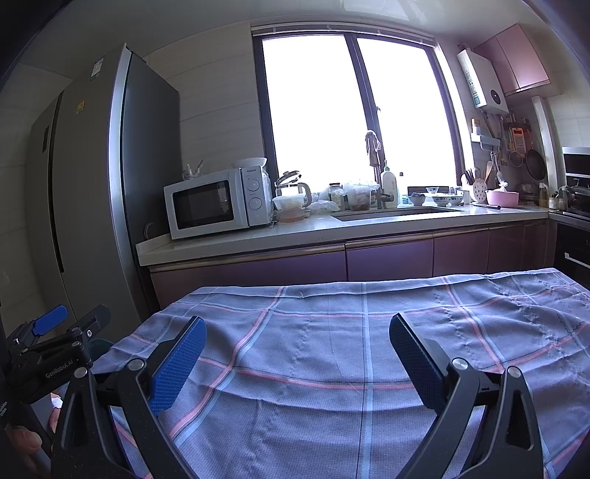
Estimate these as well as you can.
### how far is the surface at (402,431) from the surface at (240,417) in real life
Roughly 0.154 m

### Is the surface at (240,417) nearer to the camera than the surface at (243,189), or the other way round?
The surface at (240,417)

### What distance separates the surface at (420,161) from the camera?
Roughly 1.311 m

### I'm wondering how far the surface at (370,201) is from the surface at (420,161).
Roughly 0.599 m

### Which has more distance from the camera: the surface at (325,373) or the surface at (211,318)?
The surface at (211,318)

